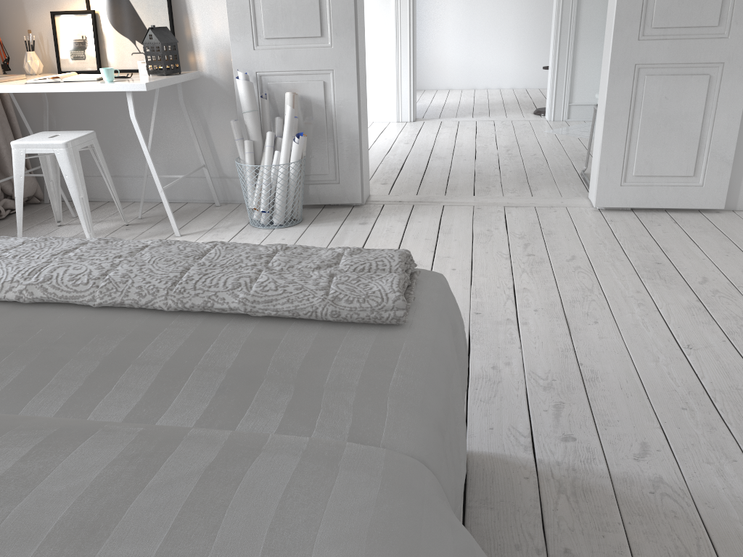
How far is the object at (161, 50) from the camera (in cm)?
337.9
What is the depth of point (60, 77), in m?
3.280
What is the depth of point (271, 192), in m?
3.429
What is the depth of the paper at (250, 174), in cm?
346.4
